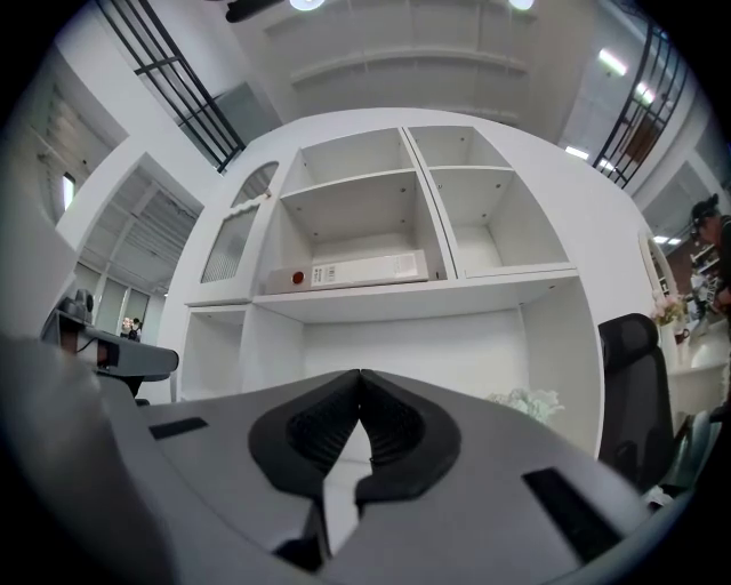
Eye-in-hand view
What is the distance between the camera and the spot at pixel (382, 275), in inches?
11.6 inches

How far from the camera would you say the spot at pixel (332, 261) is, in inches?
25.1 inches

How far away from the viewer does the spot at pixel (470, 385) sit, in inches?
16.1 inches

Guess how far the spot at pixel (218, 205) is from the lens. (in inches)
39.2 inches

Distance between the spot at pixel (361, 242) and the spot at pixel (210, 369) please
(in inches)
27.2 inches

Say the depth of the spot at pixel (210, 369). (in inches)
16.5 inches

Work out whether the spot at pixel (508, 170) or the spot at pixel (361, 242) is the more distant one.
The spot at pixel (361, 242)

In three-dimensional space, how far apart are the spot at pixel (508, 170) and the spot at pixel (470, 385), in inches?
24.4 inches

